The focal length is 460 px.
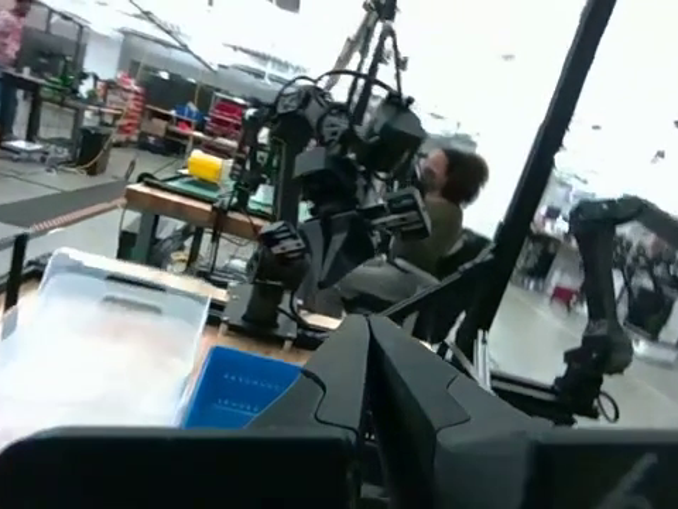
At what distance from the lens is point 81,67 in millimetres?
4639

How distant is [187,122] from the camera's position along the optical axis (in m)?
4.783

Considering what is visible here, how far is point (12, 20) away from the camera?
439.8cm

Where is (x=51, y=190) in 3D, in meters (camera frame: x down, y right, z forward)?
(-0.579, -2.588, 4.051)

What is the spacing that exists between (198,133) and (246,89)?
682 millimetres

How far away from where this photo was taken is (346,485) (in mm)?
35

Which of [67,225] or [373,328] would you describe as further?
[67,225]

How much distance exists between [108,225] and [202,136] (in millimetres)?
1606

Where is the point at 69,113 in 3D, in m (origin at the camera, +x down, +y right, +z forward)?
(-1.484, -2.841, 4.756)

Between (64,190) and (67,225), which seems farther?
(64,190)

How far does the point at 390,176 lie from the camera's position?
48.9 centimetres

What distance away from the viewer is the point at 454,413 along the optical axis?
62 millimetres

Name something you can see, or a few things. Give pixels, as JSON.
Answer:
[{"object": "seated person", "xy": [451, 178]}]

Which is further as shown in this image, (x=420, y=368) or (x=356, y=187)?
(x=356, y=187)

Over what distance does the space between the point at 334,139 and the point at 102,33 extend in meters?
5.190

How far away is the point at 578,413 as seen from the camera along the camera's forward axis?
83.9 centimetres

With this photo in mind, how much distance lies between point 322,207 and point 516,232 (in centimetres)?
37.7

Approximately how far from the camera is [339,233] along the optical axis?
510 millimetres
